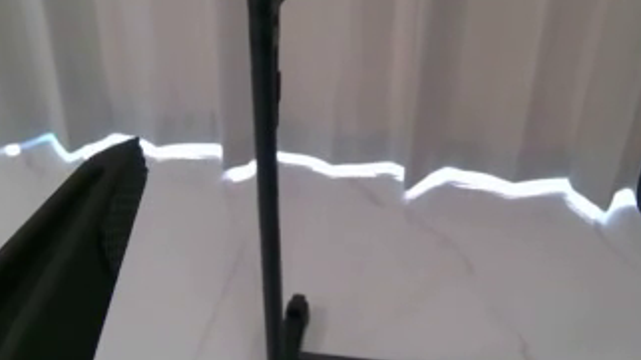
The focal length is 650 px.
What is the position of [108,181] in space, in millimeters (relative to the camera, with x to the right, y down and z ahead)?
(-63, 1, 196)

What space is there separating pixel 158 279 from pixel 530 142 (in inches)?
31.94

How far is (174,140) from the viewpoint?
1.508 m

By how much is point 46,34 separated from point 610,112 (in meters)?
1.181

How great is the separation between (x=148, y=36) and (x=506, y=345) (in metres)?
0.948

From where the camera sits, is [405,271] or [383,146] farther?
[383,146]

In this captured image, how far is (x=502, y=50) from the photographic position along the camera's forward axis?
1.284 metres

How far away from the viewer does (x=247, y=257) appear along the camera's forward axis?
1.239 m

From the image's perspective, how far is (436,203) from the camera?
4.534 ft

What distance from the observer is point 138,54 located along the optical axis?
4.644 ft

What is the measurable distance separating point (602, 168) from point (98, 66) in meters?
1.121

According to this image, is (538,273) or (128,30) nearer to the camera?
(538,273)

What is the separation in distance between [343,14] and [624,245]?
73.2 cm

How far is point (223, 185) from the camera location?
1.426 m

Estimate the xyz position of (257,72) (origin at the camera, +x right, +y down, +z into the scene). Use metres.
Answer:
(-0.061, -0.107, 0.641)

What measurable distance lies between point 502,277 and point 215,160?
0.688 meters

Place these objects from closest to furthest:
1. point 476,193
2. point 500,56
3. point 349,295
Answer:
point 349,295 → point 500,56 → point 476,193

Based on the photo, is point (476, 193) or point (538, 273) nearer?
point (538, 273)

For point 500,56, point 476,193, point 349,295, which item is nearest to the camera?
point 349,295

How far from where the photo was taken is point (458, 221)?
52.53 inches

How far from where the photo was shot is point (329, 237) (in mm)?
1291

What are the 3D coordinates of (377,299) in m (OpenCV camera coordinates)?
(0.104, 0.213, 1.147)

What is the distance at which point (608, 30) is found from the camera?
3.984ft
